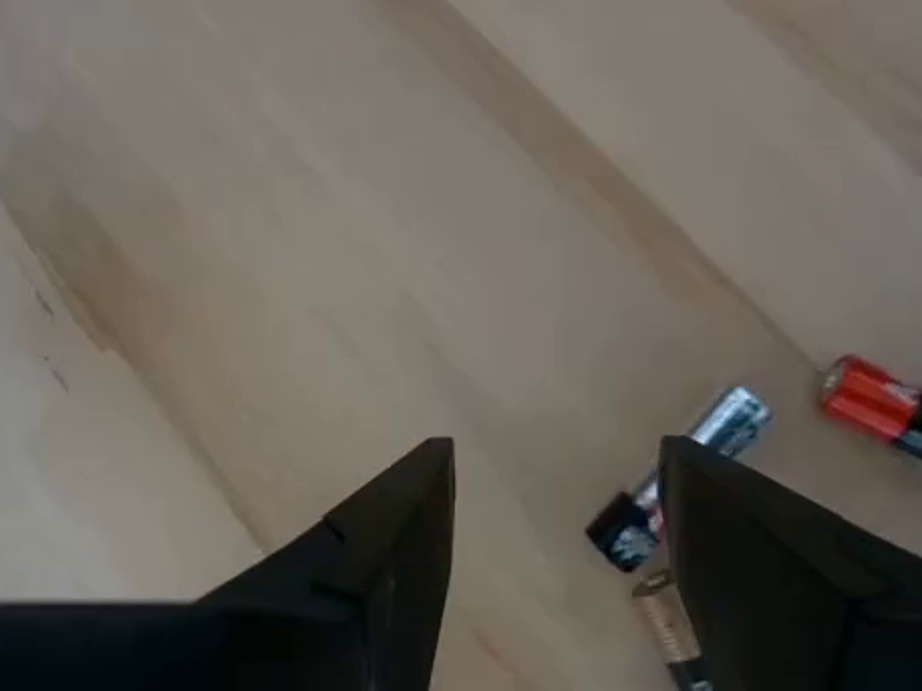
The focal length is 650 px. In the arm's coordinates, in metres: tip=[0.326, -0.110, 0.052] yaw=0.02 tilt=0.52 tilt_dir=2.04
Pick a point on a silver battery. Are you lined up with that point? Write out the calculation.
Silver battery: pixel (729, 422)
Going straight down, the gripper lands at: (584, 454)
Gap right in the picture ≈ 0.033 m
Gap up in the picture ≈ 0.007 m
Picture right, in the arm's axes = (cos(yaw), sin(yaw)) = (cos(0.02), sin(0.02)) = (1.000, 0.020)
Picture up, in the arm's axes = (-sin(yaw), cos(yaw)) = (-0.020, 1.000)
Move = gap right × picture right + gap up × picture up = 0.033 × (1.000, 0.020) + 0.007 × (-0.020, 1.000) = (0.033, 0.008) m
New position = tip + move = (0.326, -0.110) + (0.033, 0.008) = (0.359, -0.102) m
Distance to move = √(0.033² + 0.008²) = 0.034 m
Lined up (within 0.02 m)? 0.034 ≥ 0.02, so no
